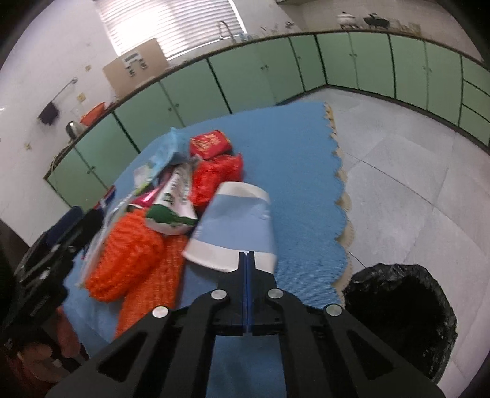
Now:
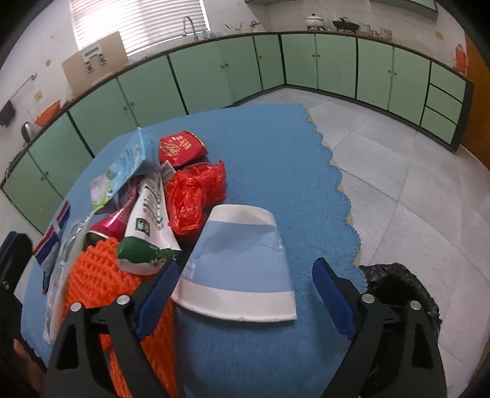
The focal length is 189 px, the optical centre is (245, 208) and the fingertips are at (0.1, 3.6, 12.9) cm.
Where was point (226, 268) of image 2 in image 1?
[222, 229]
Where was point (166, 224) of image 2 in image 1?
[188, 200]
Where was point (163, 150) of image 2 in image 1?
[195, 146]
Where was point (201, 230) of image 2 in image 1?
[209, 201]
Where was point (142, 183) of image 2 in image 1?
[174, 170]
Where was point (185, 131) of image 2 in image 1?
[217, 130]
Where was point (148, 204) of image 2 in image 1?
[176, 184]
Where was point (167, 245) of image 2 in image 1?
[186, 214]
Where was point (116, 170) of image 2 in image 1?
[155, 161]
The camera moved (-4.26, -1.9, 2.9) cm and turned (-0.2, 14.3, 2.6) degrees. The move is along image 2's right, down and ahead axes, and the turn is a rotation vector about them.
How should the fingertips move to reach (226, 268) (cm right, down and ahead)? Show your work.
Match in image 1: (222, 229)
Lens distortion: small
Without the rotation = (222, 229) rotated by (0.2, -14.3, -2.6) degrees = (173, 232)
Shift in x = 173 - 226 = -53 px
Pixels from centre = 173 - 245 = -72 px
Depth = (focal length · move right - pixels from centre · move ahead) / shift = (189 · (-4.26) - (-72) · 2.9) / (-53) = (-805.14 - (-208.8)) / (-53) = -596.34 / (-53) = 11.3 cm
Right of the camera ≈ -1.2 cm
Down from the camera ≈ 3.7 cm
From the fingertips = (right, down, depth) - fingertips = (-1.2, 3.7, 11.3) - (0.1, 3.6, 12.9) = (-1.3, 0.1, -1.6) cm
Between the fingers? yes
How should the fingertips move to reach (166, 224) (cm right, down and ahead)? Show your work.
Match in image 1: (188, 200)
Lens distortion: small
Without the rotation = (188, 200) rotated by (0.2, -14.3, -2.6) degrees = (131, 202)
Shift in x = 131 - 166 = -35 px
Pixels from centre = 131 - 245 = -114 px
Depth = (focal length · move right - pixels from centre · move ahead) / shift = (189 · (-4.26) - (-114) · 2.9) / (-35) = (-805.14 - (-330.6)) / (-35) = -474.54 / (-35) = 13.6 cm
Right of the camera ≈ -6.0 cm
Down from the camera ≈ 1.3 cm
From the fingertips = (right, down, depth) - fingertips = (-6.0, 1.3, 13.6) - (0.1, 3.6, 12.9) = (-6.1, -2.3, 0.7) cm
Between the fingers? no
